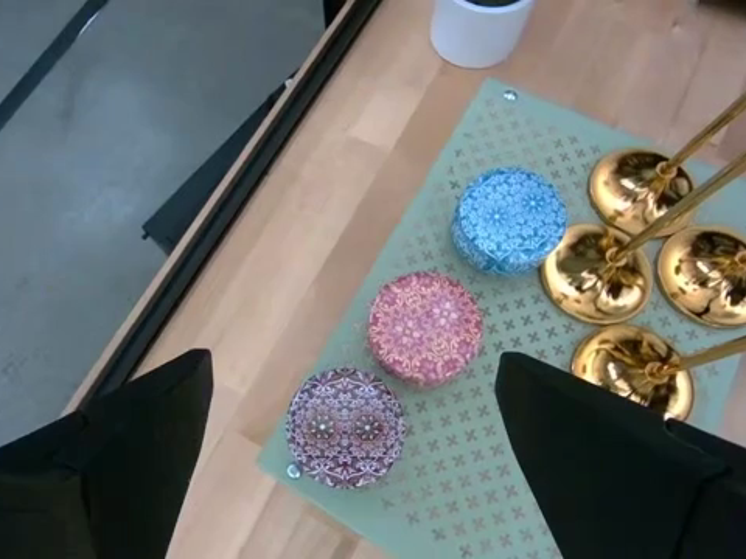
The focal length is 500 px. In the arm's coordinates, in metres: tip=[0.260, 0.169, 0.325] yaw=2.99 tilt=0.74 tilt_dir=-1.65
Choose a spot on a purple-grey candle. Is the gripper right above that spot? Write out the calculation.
Purple-grey candle: pixel (345, 423)
Where the gripper would land: (348, 439)
Gap right in the picture ≈ 0.000 m
Gap up in the picture ≈ 0.008 m
Picture right, in the arm's axes = (cos(yaw), sin(yaw)) = (cos(2.99), sin(2.99)) = (-0.989, 0.151)
Picture up, in the arm's axes = (-sin(yaw), cos(yaw)) = (-0.151, -0.989)
Move = gap right × picture right + gap up × picture up = 0.000 × (-0.989, 0.151) + 0.008 × (-0.151, -0.989) = (-0.001, -0.008) m
Target = tip + move = (0.260, 0.169) + (-0.001, -0.008) = (0.259, 0.161) m
Length of the move = √((-0.001)² + (-0.008)²) = 0.008 m
Lined up (within 0.02 m)? 0.008 < 0.02, so yes
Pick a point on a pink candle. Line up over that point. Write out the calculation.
Pink candle: pixel (426, 323)
Where the gripper would land: (348, 439)
Gap right in the picture ≈ 0.045 m
Gap up in the picture ≈ 0.062 m
Picture right, in the arm's axes = (cos(yaw), sin(yaw)) = (cos(2.99), sin(2.99)) = (-0.989, 0.151)
Picture up, in the arm's axes = (-sin(yaw), cos(yaw)) = (-0.151, -0.989)
Move = gap right × picture right + gap up × picture up = 0.045 × (-0.989, 0.151) + 0.062 × (-0.151, -0.989) = (-0.054, -0.055) m
Target = tip + move = (0.260, 0.169) + (-0.054, -0.055) = (0.206, 0.114) m
Length of the move = √((-0.054)² + (-0.055)²) = 0.077 m
Lined up before moving (within 0.02 m)? 0.077 ≥ 0.02, so no
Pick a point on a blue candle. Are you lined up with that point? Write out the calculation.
Blue candle: pixel (510, 218)
Where the gripper would land: (348, 439)
Gap right in the picture ≈ 0.100 m
Gap up in the picture ≈ 0.124 m
Picture right, in the arm's axes = (cos(yaw), sin(yaw)) = (cos(2.99), sin(2.99)) = (-0.989, 0.151)
Picture up, in the arm's axes = (-sin(yaw), cos(yaw)) = (-0.151, -0.989)
Move = gap right × picture right + gap up × picture up = 0.100 × (-0.989, 0.151) + 0.124 × (-0.151, -0.989) = (-0.118, -0.108) m
Target = tip + move = (0.260, 0.169) + (-0.118, -0.108) = (0.142, 0.061) m
Length of the move = √((-0.118)² + (-0.108)²) = 0.160 m
Lined up (within 0.02 m)? 0.160 ≥ 0.02, so no
